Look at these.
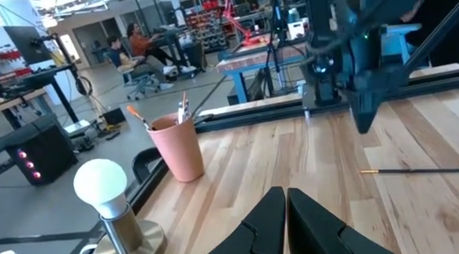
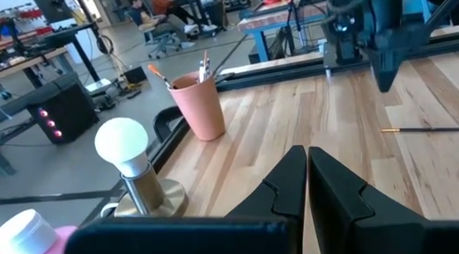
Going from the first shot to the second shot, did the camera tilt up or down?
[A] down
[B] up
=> [A]
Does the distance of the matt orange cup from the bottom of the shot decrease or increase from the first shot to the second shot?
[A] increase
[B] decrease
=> [A]
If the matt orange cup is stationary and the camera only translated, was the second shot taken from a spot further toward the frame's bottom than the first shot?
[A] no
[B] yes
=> [B]
